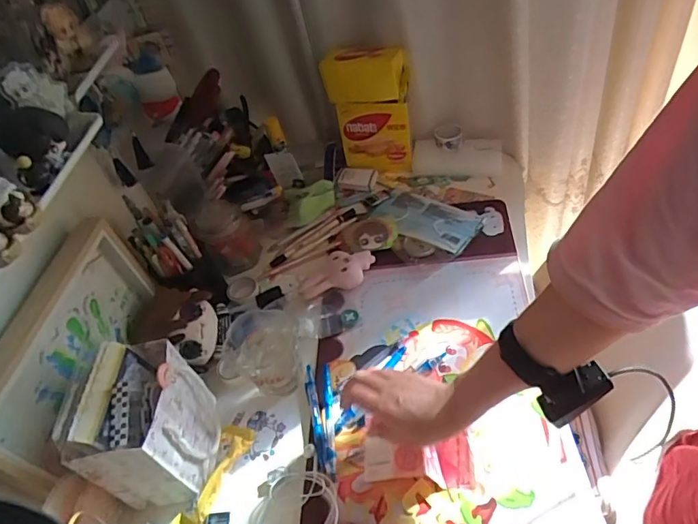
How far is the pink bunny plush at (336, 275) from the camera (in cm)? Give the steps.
Endpoints: (303, 280), (374, 262)
Physical span ≈ 11.0 cm
Apparent span = sqrt((374 - 303)^2 + (280 - 262)^2) = 73 px
Focal length ≈ 500 px
Depth = focal length * physical span / apparent span = 500 * 11.0 / 73 = 75.3 cm
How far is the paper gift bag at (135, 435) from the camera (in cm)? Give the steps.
Endpoints: (141, 343), (140, 509)
Physical span ≈ 18.1 cm
Apparent span = sqrt((141 - 140)^2 + (509 - 343)^2) = 166 px
Depth = focal length * physical span / apparent span = 500 * 18.1 / 166 = 54.5 cm
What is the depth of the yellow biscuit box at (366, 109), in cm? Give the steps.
Endpoints: (367, 47), (367, 168)
Physical span ≈ 20.7 cm
Apparent span = 168 - 47 = 121 px
Depth = focal length * physical span / apparent span = 500 * 20.7 / 121 = 85.5 cm
